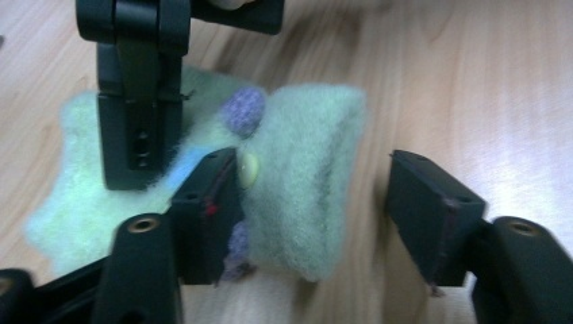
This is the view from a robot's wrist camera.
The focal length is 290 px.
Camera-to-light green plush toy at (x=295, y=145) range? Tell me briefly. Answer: Approximately 10.2 cm.
